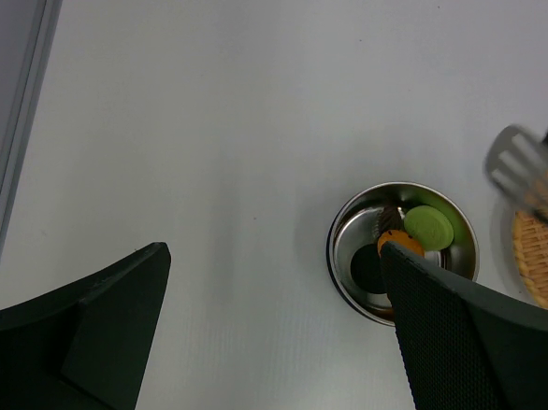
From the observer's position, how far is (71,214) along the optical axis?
1.272 feet

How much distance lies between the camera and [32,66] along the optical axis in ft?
1.450

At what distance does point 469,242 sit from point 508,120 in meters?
0.162

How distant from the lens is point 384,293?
331mm

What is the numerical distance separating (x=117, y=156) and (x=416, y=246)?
0.322 m

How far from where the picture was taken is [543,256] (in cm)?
32.9

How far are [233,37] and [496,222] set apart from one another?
34.5cm

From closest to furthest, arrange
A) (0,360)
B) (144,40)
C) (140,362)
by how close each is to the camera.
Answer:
(0,360) < (140,362) < (144,40)

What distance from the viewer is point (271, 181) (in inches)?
14.90

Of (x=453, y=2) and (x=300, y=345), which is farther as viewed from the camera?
(x=453, y=2)

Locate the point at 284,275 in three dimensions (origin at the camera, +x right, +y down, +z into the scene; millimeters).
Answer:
(10, 69, 355)

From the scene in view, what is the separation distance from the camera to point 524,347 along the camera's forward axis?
0.063 meters

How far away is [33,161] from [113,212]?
0.398 ft

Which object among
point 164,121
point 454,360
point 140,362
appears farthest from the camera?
point 164,121

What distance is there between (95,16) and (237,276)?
37.2 centimetres

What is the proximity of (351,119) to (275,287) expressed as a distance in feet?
0.630

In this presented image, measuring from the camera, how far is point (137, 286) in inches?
4.65

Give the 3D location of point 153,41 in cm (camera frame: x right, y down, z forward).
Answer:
(-14.4, -19.6, 43.3)

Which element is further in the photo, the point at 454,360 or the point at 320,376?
the point at 320,376

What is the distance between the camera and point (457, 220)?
0.309 meters

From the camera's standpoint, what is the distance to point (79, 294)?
0.091 metres

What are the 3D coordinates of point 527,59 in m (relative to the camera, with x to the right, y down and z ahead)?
(0.272, -0.156, 0.390)

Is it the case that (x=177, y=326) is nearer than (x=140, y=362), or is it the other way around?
(x=140, y=362)
